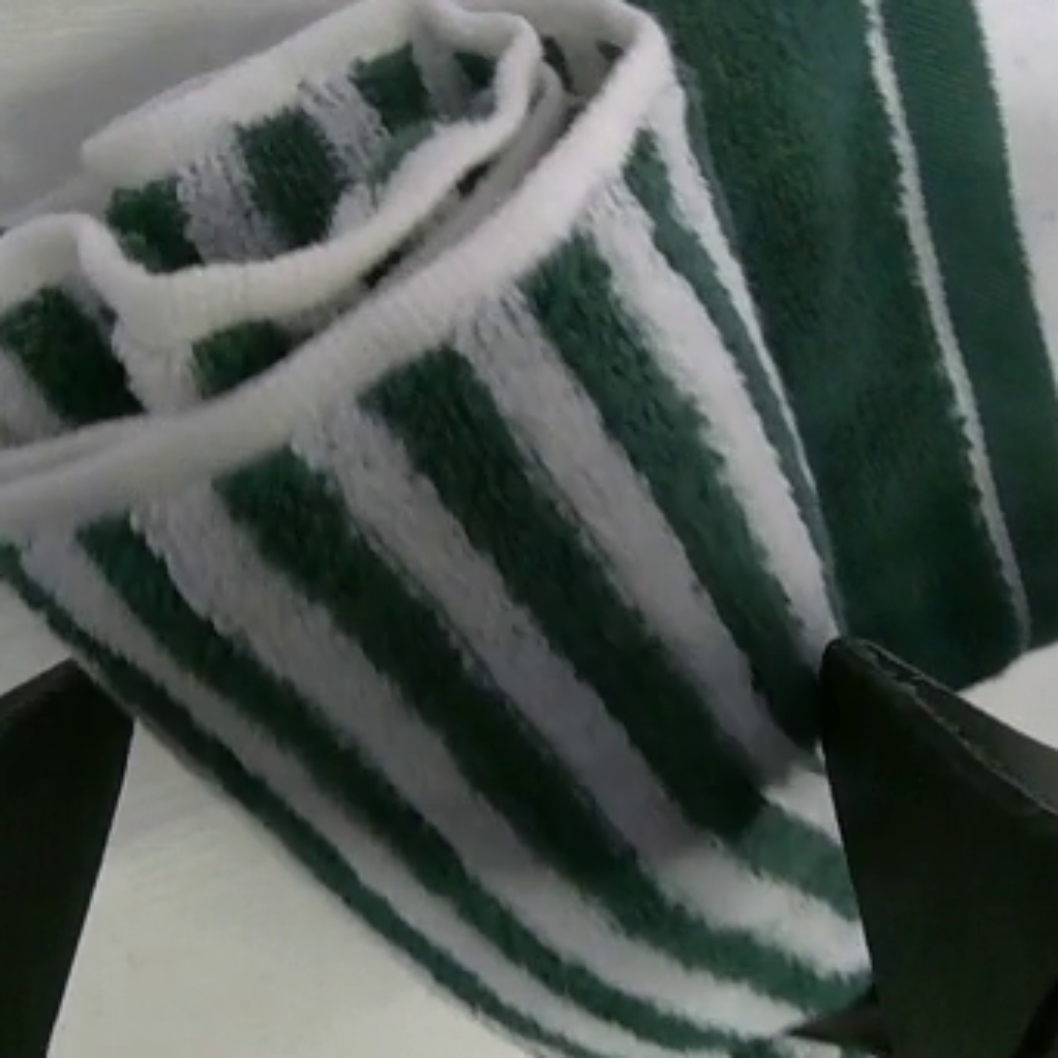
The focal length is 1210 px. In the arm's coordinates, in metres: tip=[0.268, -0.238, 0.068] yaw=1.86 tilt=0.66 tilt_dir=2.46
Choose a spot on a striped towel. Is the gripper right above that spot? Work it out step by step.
Striped towel: at (535, 349)
Spot straight below the gripper: (478, 659)
Gap right in the image ~ -0.003 m
Gap up in the image ~ 0.048 m
Image right, in the arm's axes = (cos(yaw), sin(yaw)) = (cos(1.86), sin(1.86)) = (-0.285, 0.958)
Image up, in the arm's axes = (-sin(yaw), cos(yaw)) = (-0.958, -0.285)
Move = gap right * image right + gap up * image up = -0.003 * (-0.285, 0.958) + 0.048 * (-0.958, -0.285) = (-0.045, -0.017) m
Target = tip + move = (0.268, -0.238) + (-0.045, -0.017) = (0.223, -0.255) m
Length of the move = sqrt((-0.045)**2 + (-0.017)**2) = 0.048 m
Lined up (within 0.02 m)? 0.048 >= 0.02, so no
